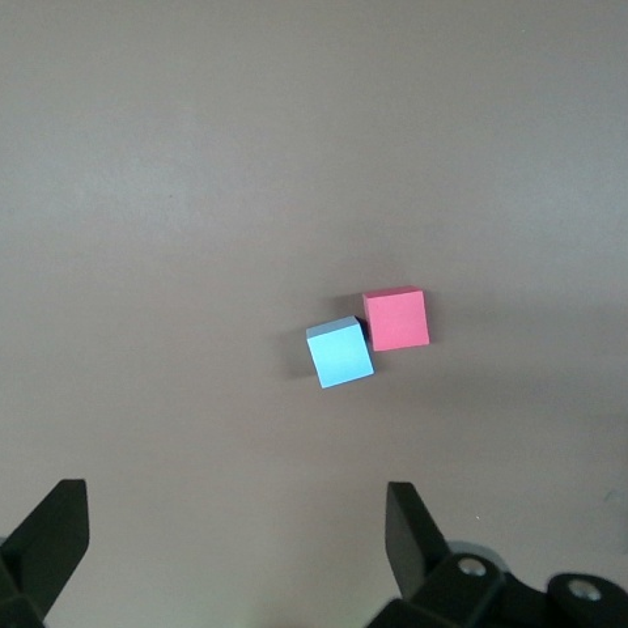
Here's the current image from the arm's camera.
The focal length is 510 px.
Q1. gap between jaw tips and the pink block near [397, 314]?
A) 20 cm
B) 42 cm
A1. B

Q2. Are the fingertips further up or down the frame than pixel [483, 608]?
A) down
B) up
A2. B

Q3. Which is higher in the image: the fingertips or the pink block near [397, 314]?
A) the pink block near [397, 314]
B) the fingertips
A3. A

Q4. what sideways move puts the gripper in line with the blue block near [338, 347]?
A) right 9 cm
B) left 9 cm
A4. A

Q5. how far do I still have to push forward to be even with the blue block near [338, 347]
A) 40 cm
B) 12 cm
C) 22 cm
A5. A

